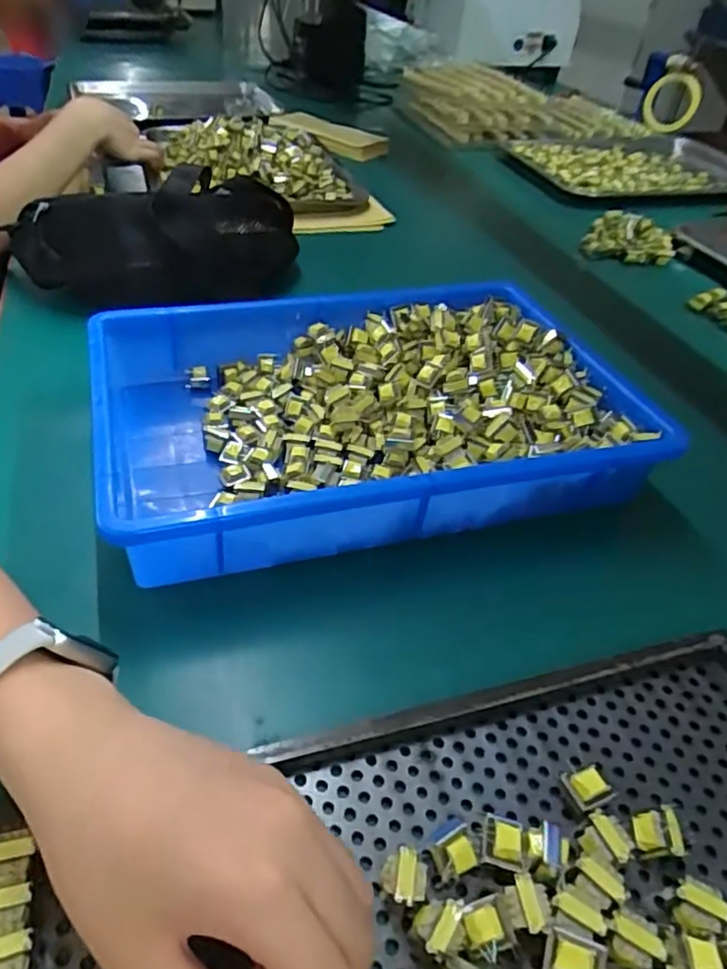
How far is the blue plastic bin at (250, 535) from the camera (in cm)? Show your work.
Edge pixels: (91, 470), (676, 424)
Physical span ≈ 43.2 cm
Span in pixels = √((676 - 91)² + (470 - 424)²) = 587 px
Focal length ≈ 630 px
Distance = focal length × physical span / span in pixels = 630 × 43.2 / 587 = 46.4 cm
